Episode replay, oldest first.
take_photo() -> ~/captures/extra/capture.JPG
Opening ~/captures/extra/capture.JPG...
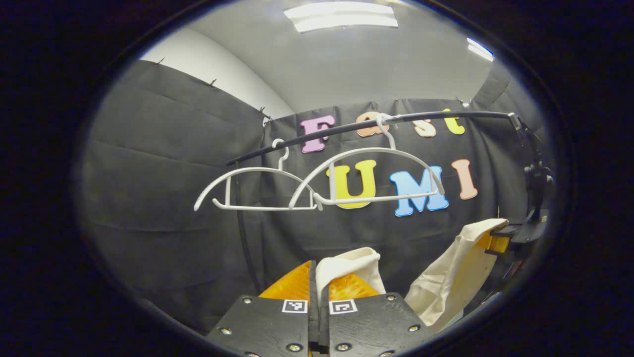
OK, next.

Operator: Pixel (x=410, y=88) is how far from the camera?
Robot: 188.4 centimeters
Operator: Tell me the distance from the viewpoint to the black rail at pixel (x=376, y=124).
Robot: 29.9 centimeters
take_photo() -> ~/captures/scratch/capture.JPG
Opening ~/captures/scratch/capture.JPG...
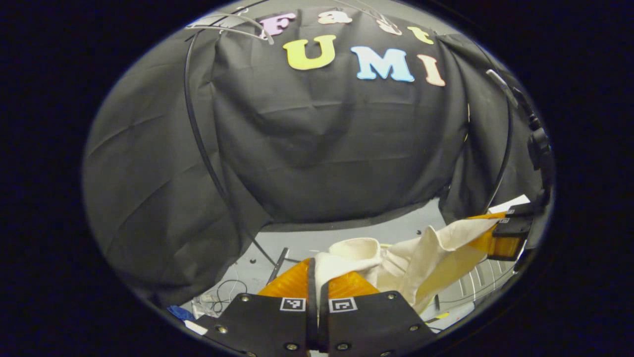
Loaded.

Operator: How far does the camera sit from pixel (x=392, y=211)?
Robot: 104.4 centimeters
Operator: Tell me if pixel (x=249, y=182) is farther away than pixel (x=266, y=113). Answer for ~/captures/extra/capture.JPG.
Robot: no
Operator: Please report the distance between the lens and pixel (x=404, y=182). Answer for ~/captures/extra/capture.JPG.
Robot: 82.1 centimeters
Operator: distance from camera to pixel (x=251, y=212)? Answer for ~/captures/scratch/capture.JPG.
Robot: 99.0 centimeters
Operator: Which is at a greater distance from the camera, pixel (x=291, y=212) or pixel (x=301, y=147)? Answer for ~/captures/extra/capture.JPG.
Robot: pixel (x=301, y=147)
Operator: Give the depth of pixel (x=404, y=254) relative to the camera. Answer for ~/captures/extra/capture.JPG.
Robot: 66.2 centimeters
